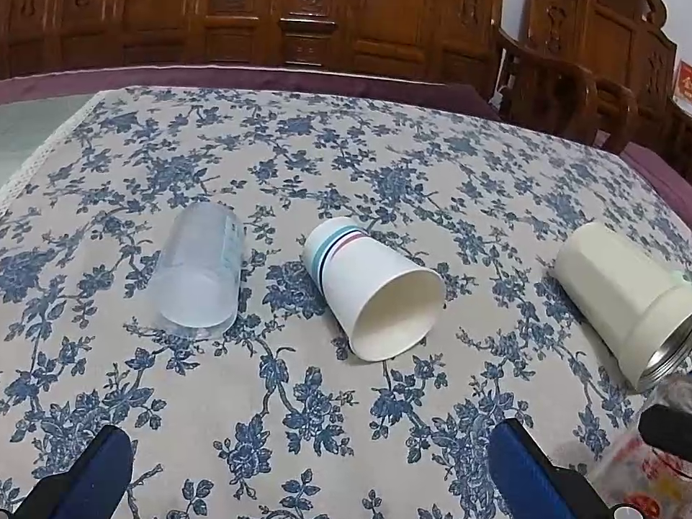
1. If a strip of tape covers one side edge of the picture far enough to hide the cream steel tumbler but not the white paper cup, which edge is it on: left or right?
right
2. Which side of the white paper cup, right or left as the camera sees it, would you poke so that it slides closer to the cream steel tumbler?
left
